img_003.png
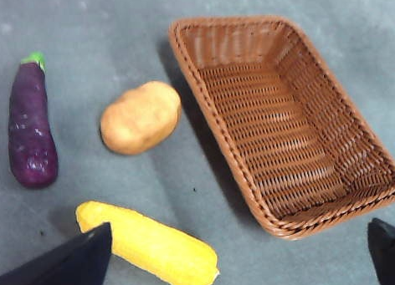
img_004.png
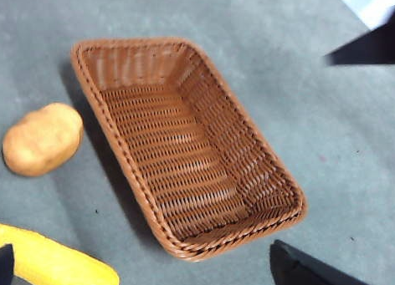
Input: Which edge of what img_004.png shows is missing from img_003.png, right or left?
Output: Right.
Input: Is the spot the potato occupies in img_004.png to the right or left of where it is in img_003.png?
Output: Left.
